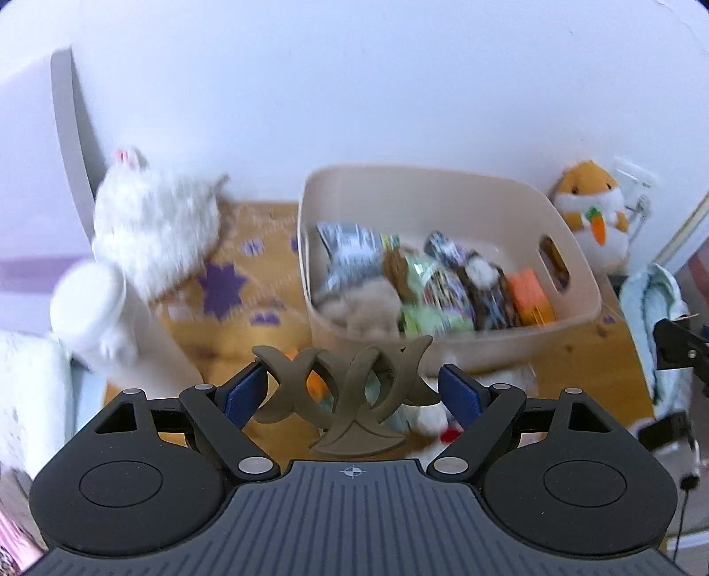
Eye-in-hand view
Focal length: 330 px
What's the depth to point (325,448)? 11.8 centimeters
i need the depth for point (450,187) 37.0 centimeters
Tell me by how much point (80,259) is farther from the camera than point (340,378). 23.9 centimeters
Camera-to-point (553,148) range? 38.8 centimeters
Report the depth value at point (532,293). 31.4 centimeters
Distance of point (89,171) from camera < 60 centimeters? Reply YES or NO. YES
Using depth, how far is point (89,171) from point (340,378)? 50.7 centimeters
